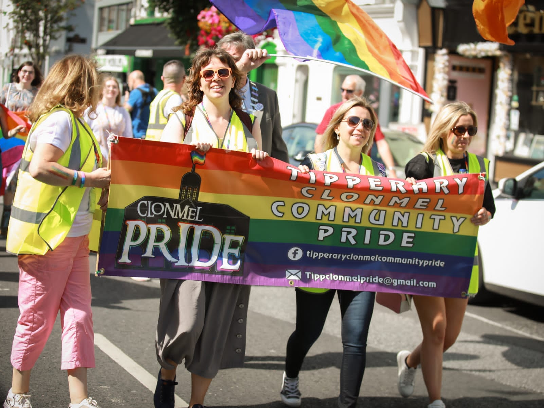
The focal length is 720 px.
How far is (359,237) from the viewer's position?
4.31m

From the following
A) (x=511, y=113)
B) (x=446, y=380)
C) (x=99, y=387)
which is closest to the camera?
(x=99, y=387)

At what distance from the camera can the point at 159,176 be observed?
3887 mm

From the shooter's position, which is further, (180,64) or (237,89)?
(180,64)

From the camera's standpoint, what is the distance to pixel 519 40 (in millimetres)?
15622

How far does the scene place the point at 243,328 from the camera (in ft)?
13.2

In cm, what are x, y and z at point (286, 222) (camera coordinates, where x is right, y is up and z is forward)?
(8, -11, 417)

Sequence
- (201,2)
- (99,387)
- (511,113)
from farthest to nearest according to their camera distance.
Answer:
(201,2), (511,113), (99,387)

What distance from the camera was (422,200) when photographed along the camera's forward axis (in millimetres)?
4368

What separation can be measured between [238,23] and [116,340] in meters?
2.51

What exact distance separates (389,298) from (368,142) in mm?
1007

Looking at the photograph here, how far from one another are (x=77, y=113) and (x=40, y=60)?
4.99m

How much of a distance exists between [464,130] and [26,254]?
2.79 metres

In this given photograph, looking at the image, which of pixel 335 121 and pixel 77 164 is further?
pixel 335 121

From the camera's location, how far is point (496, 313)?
25.5ft

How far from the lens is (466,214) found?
4.49m

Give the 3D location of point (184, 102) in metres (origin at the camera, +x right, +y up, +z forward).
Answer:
(-0.49, 0.57, 4.06)

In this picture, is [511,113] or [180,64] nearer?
[180,64]

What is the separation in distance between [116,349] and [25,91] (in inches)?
190

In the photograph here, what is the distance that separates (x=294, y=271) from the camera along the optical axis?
13.7 feet

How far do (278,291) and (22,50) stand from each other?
3.73 metres

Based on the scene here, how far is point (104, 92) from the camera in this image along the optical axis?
8.13 meters

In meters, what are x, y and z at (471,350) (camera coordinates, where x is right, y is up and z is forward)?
(1.74, -1.27, 6.26)
